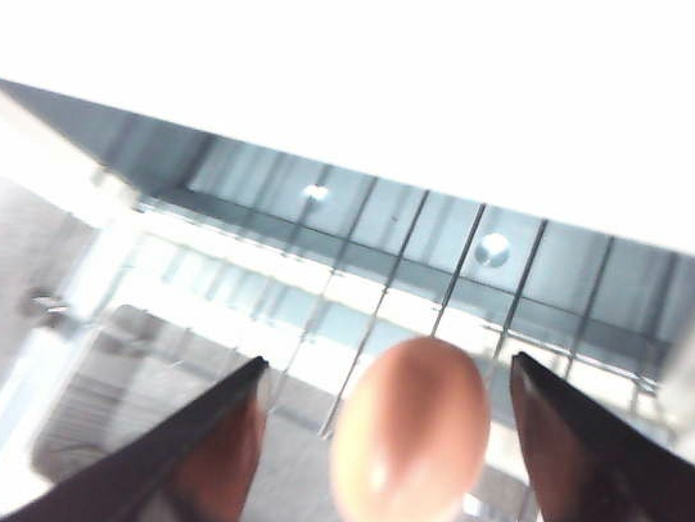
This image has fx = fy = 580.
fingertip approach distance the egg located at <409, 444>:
1.3 centimeters
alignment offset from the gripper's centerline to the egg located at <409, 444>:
0.4 centimeters to the right, 3.0 centimeters down
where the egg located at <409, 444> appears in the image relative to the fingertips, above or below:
below
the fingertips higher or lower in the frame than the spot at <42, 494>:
higher
